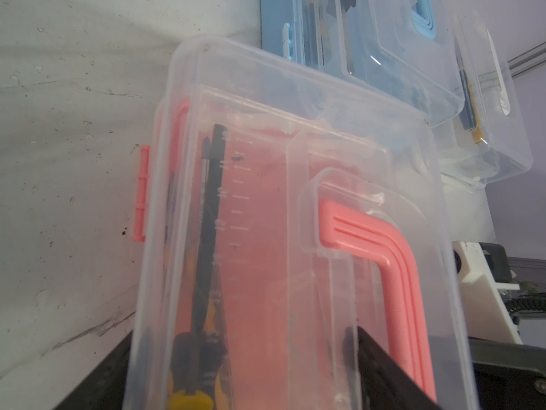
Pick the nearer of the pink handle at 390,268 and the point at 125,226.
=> the pink handle at 390,268
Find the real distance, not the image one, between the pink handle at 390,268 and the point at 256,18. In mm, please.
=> 299 millimeters
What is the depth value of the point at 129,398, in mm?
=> 70 millimeters
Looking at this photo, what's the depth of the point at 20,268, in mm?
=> 131 millimeters
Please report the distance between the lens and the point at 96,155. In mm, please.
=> 165 millimeters
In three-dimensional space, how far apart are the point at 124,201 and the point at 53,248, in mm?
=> 51 millimeters
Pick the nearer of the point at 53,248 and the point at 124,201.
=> the point at 53,248
